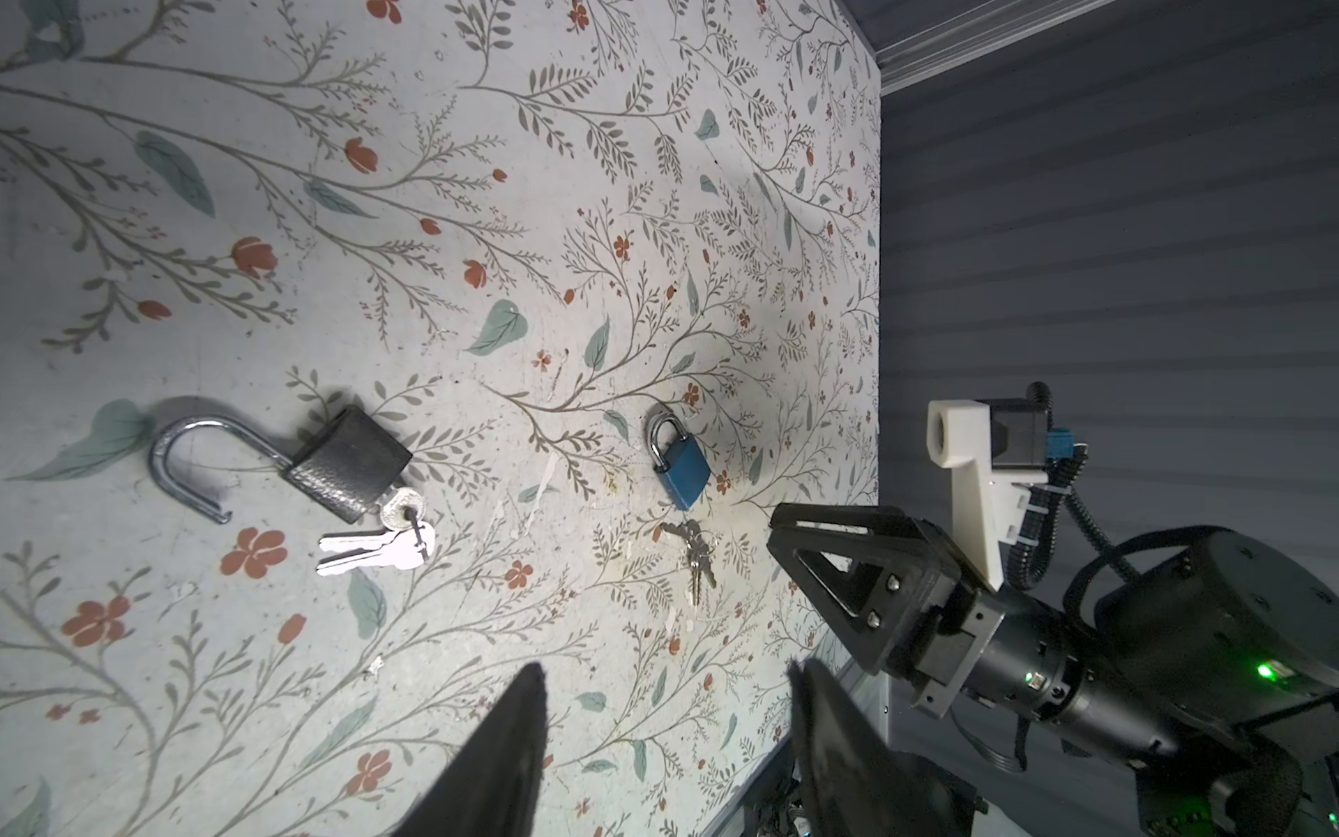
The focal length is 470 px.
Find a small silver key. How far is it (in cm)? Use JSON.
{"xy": [397, 550], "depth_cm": 19.4}
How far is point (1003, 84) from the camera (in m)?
0.583
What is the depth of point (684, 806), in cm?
34.2
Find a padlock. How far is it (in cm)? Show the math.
Position in the image: (681, 466)
Edges: (651, 413), (699, 497)
Apparent size = √((699 − 651)² + (497 − 413)²) = 97 px
True size ≈ 6.4 cm
Distance = focal length × true size / apparent size = 470 × 6.4 / 97 = 31.0 cm
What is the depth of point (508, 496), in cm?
23.0
